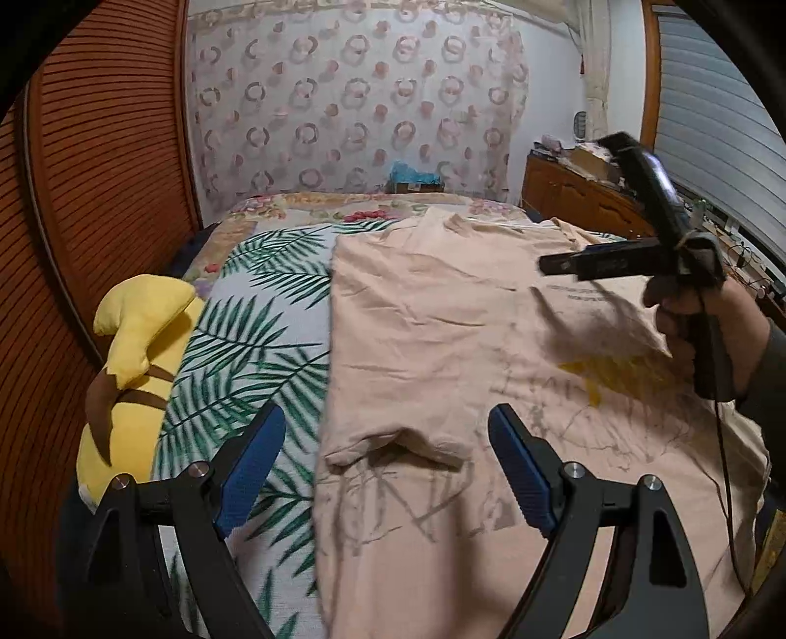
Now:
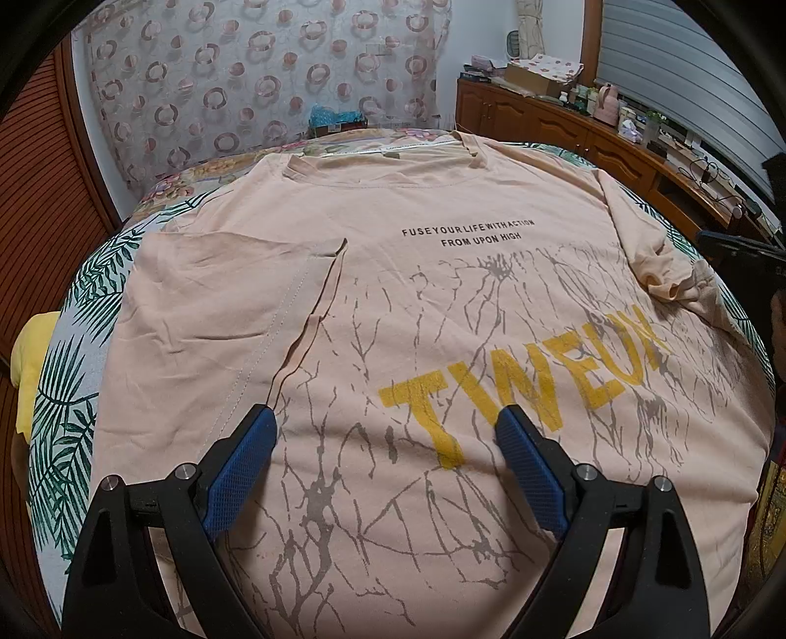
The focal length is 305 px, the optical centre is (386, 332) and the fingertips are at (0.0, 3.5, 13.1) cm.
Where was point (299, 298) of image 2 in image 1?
[499, 310]
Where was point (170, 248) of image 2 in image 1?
[379, 254]
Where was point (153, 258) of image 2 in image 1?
[365, 257]
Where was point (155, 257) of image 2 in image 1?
[368, 257]
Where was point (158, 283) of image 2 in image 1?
[376, 276]
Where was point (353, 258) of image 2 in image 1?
[522, 294]
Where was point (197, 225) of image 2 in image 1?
[396, 245]
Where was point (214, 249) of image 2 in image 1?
[426, 265]
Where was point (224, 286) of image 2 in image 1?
[442, 291]
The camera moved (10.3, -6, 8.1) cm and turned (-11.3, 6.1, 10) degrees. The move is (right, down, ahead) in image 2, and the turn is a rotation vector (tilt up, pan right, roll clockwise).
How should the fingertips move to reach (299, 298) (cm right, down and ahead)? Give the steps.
Same point in image 1: (499, 310)
Lens distortion: too large to triangulate
Depth by eye: about 15.1 cm
Right of the camera: about -4.5 cm
Down from the camera: about -1.8 cm
From the fingertips = (right, down, depth) - fingertips = (-4.5, -1.8, 15.1) - (0.0, 3.5, 13.1) = (-4.5, -5.3, 2.0) cm
Between the fingers? no
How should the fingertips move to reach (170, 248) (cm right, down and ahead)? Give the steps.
Same point in image 1: (379, 254)
Lens distortion: too large to triangulate
Depth by eye: about 17.3 cm
Right of the camera: about -15.6 cm
Down from the camera: about -6.0 cm
From the fingertips = (right, down, depth) - fingertips = (-15.6, -6.0, 17.3) - (0.0, 3.5, 13.1) = (-15.6, -9.5, 4.2) cm
Between the fingers? no
